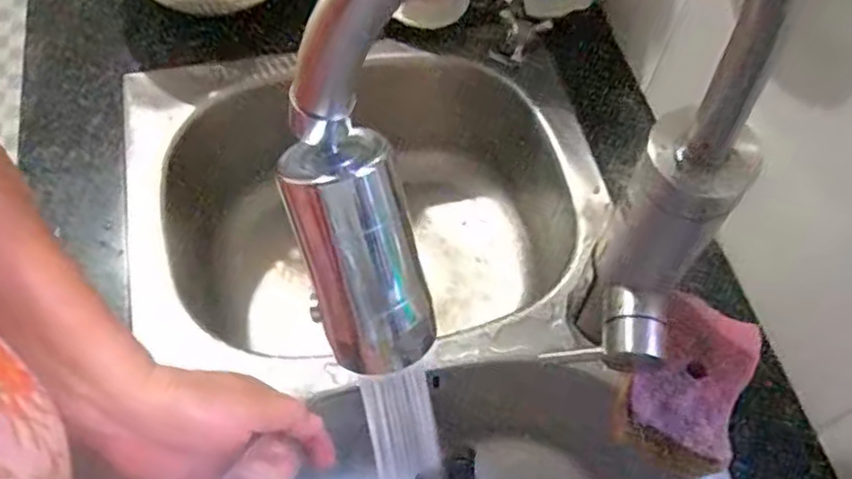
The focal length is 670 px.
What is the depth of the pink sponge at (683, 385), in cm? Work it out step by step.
Edge pixels: (743, 320), (672, 469)
Real size ~ 11.5 cm
Apparent size = sqrt((743 - 672)**2 + (469 - 320)**2) = 165 px
Depth = focal length * real size / apparent size = 670 * 11.5 / 165 = 46.7 cm
